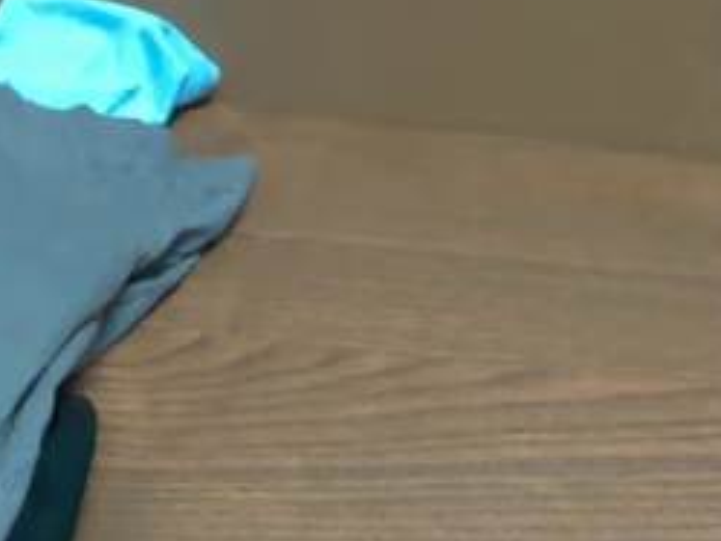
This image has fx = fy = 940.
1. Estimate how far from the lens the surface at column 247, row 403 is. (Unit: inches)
Estimated at 14.5 in.
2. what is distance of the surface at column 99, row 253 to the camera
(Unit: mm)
It's 372 mm away.
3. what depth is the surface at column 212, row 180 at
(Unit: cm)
Somewhere near 47.9 cm.
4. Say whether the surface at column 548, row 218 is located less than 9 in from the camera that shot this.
no
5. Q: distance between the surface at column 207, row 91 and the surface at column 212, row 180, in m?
It's about 0.133 m.
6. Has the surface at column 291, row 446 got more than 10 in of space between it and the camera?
yes
